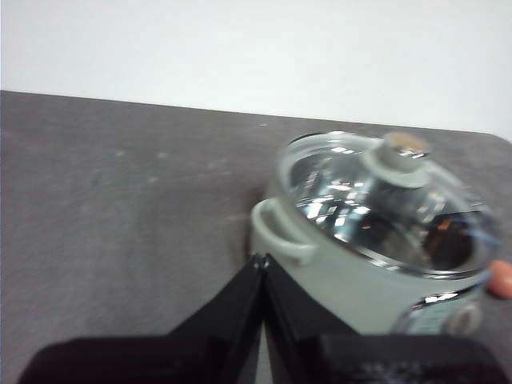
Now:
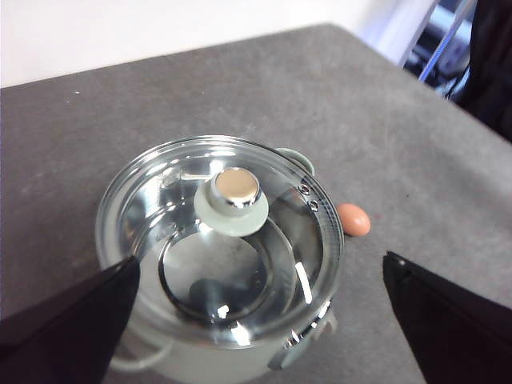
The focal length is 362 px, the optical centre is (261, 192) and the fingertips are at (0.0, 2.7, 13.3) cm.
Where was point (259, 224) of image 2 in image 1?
[417, 182]
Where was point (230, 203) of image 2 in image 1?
[397, 150]
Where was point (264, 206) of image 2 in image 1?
[425, 175]
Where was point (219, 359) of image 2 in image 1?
[357, 279]
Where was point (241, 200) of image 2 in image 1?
[409, 152]
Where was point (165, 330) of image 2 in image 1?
[317, 225]
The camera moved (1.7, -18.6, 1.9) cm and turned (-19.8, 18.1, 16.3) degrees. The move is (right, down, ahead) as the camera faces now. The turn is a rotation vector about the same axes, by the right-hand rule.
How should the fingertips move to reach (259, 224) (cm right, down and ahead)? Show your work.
Same point in image 1: (417, 182)
Lens distortion: small
Without the rotation = (417, 182) rotated by (19.8, -18.1, -16.3) degrees = (275, 28)
Parallax in y = 28 - 224 = -196 px
Pixels from centre = 28 - 192 = -164 px
Depth = (focal length * move down - pixels from centre * move ahead) / parallax = (362 * (-18.6) - (-164) * 1.9) / (-196) = (-6733.2 - (-311.6)) / (-196) = -6421.6 / (-196) = 32.8 cm
Right of the camera = (x - centre x) * depth / focal length = (259 - 261) * 32.8 / 362 = -0.2 cm
Down from the camera = (y - centre y) * depth / focal length = (224 - 192) * 32.8 / 362 = 2.9 cm
From the fingertips = (right, down, depth) - fingertips = (-0.2, 2.9, 32.8) - (0.0, 2.7, 13.3) = (-0.2, 0.2, 19.5) cm
If I closed now, would that point be between the fingertips? no
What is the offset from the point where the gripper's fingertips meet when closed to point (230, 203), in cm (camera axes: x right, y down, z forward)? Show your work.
Same point in image 1: (397, 150)
Lens distortion: small
Without the rotation = (397, 150) rotated by (19.8, -18.1, -16.3) degrees = (249, -4)
Parallax in y = -4 - 203 = -207 px
Pixels from centre = -4 - 192 = -196 px
Depth = (focal length * move down - pixels from centre * move ahead) / parallax = (362 * (-18.6) - (-196) * 1.9) / (-207) = (-6733.2 - (-372.4)) / (-207) = -6360.8 / (-207) = 30.7 cm
Right of the camera = (x - centre x) * depth / focal length = (230 - 261) * 30.7 / 362 = -2.6 cm
Down from the camera = (y - centre y) * depth / focal length = (203 - 192) * 30.7 / 362 = 0.9 cm
From the fingertips = (right, down, depth) - fingertips = (-2.6, 0.9, 30.7) - (0.0, 2.7, 13.3) = (-2.6, -1.8, 17.4) cm
If I closed now, would that point be between the fingertips? no
